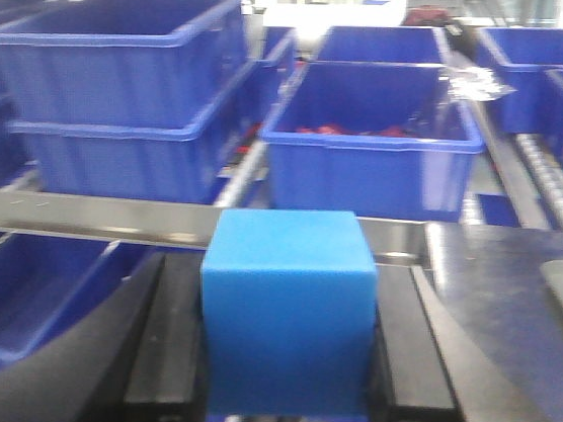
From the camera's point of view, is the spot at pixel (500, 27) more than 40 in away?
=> Yes.
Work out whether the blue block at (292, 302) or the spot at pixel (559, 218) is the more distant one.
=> spot at pixel (559, 218)
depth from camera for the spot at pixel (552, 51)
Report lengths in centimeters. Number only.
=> 148.4
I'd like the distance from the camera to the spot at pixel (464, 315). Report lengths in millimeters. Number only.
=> 597
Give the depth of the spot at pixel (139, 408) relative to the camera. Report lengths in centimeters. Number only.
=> 8.0
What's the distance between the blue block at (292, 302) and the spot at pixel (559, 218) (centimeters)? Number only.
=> 93.7
